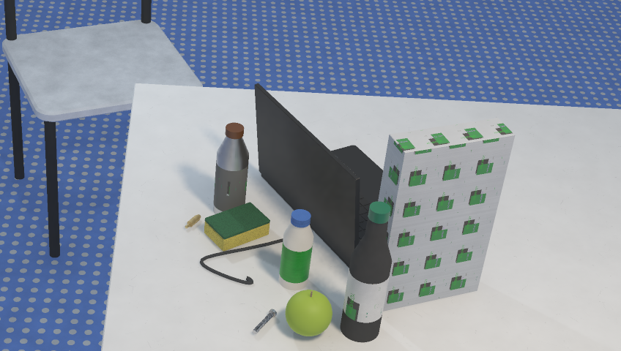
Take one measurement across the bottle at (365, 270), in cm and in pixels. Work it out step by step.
Actual size ≈ 5.8 cm
Endpoints: (349, 268), (389, 275)
Size in pixels = √((389 − 349)² + (275 − 268)²) = 41 px
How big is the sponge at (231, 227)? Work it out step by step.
Actual size ≈ 10.0 cm
Endpoints: (208, 236), (264, 215)
Size in pixels = √((264 − 208)² + (236 − 215)²) = 60 px
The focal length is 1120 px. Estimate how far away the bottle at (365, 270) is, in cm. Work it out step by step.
Depth = focal length × actual size / size in pixels = 1120 × 5.8 / 41 = 158.4 cm
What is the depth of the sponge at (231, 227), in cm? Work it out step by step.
Depth = focal length × actual size / size in pixels = 1120 × 10.0 / 60 = 186.7 cm
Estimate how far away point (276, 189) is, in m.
1.976
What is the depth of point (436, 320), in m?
1.743
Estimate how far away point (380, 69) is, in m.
4.039
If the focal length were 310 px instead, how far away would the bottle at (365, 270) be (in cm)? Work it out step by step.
Depth = focal length × actual size / size in pixels = 310 × 5.8 / 41 = 43.9 cm
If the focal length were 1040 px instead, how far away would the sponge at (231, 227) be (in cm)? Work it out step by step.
Depth = focal length × actual size / size in pixels = 1040 × 10.0 / 60 = 173.3 cm
